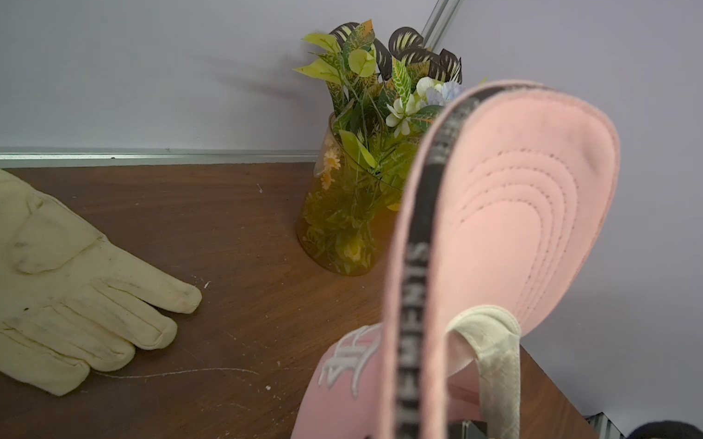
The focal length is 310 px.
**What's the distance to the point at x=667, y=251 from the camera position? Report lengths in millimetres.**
411 millimetres.

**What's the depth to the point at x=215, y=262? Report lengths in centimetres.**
39.3 centimetres.

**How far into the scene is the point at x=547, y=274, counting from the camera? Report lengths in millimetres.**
119 millimetres.

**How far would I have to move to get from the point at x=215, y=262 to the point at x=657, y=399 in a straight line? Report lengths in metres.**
0.695 metres.

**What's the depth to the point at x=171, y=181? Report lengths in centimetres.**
45.3 centimetres.

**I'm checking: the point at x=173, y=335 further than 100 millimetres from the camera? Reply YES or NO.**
YES.

